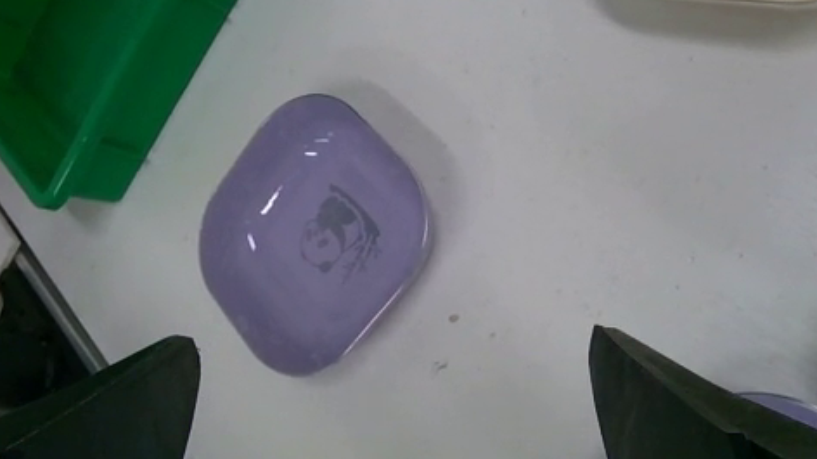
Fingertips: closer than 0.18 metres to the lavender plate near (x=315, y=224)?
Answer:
nope
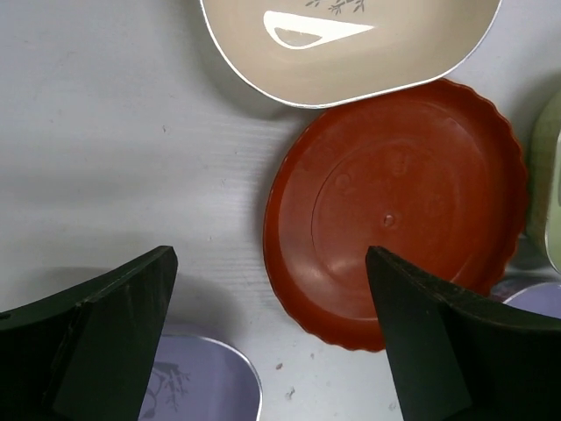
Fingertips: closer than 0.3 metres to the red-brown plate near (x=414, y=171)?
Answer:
yep
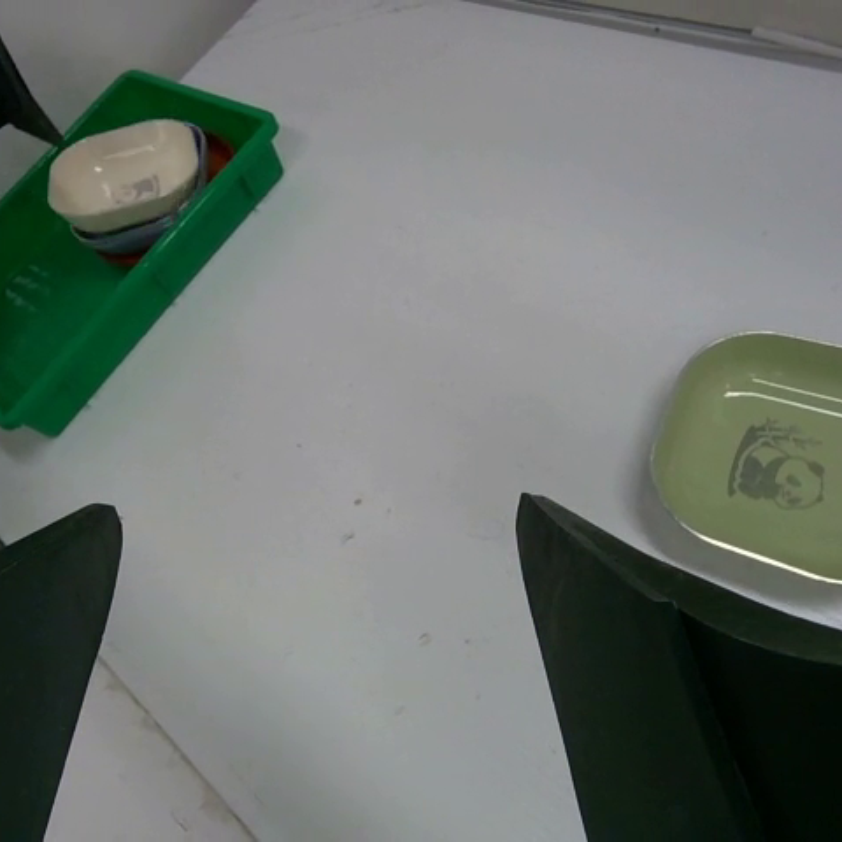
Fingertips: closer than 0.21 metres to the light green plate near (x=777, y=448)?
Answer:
nope
